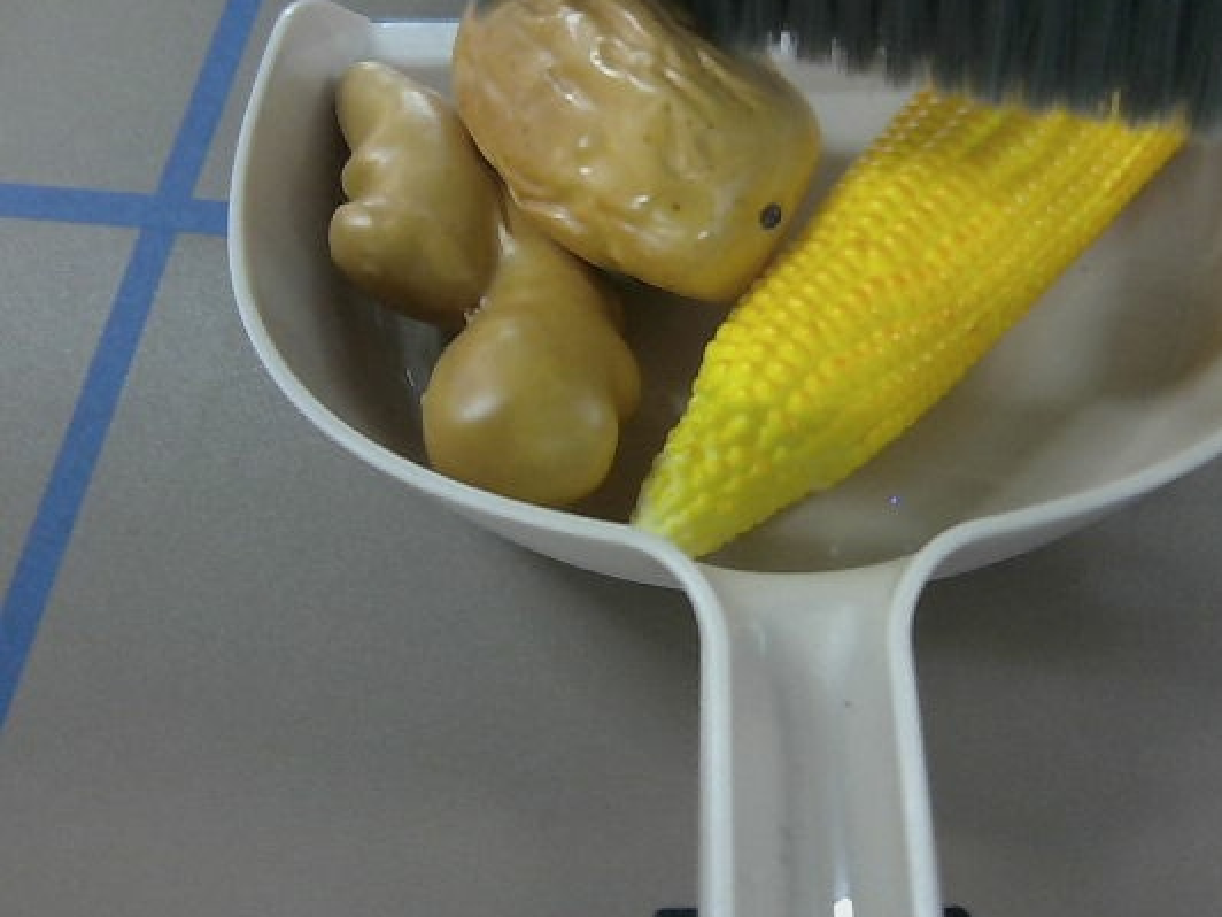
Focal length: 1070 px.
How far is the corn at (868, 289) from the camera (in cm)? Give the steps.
Actual size ≈ 4.3 cm
Opposite edges: (806, 230), (961, 377)
Size in pixels = √((961 - 806)² + (377 - 230)²) = 214 px
Depth = focal length · actual size / size in pixels = 1070 · 4.3 / 214 = 21.5 cm
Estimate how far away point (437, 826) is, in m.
0.220
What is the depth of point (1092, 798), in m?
0.215
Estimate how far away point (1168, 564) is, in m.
0.230
